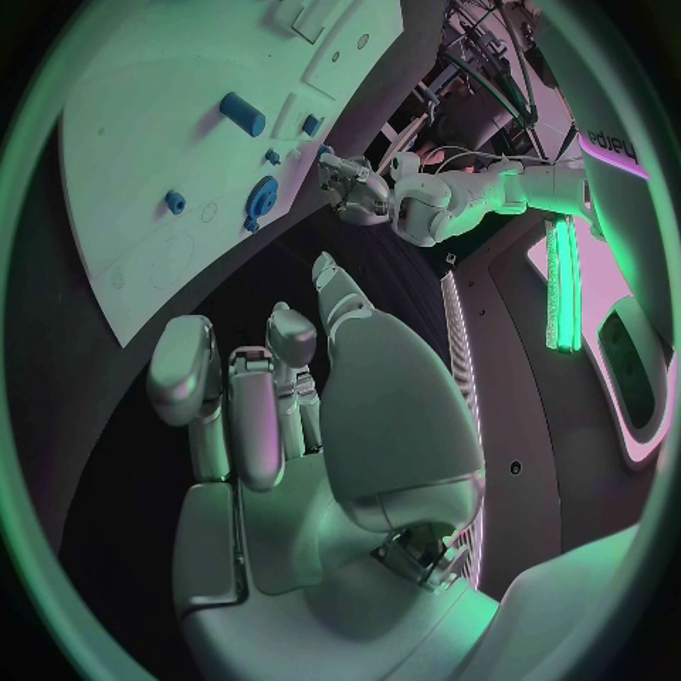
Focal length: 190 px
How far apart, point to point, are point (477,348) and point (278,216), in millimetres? 1931 mm.
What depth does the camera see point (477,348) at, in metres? 1.553 m.
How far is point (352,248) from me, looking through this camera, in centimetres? 137.5 cm.
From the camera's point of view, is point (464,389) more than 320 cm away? No.
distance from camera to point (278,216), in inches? 15.1 in.
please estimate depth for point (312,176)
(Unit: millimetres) 391 mm.
